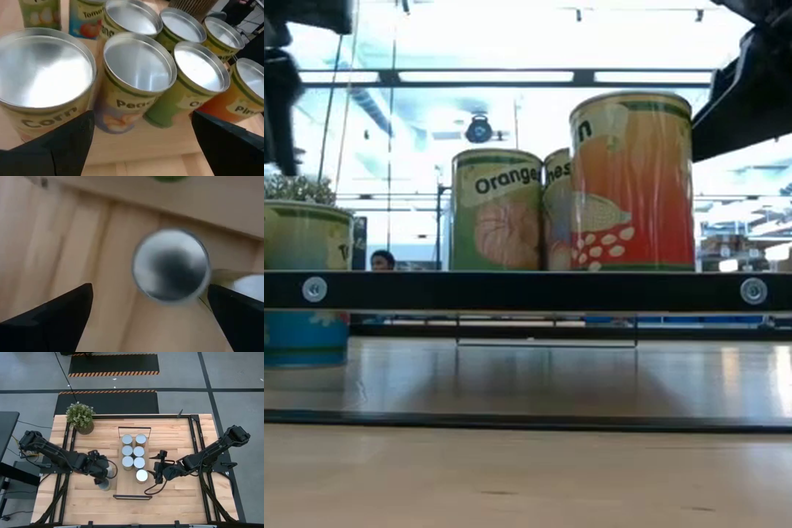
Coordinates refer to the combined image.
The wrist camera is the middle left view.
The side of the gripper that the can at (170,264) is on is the right.
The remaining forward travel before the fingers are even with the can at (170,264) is 0.035 metres.
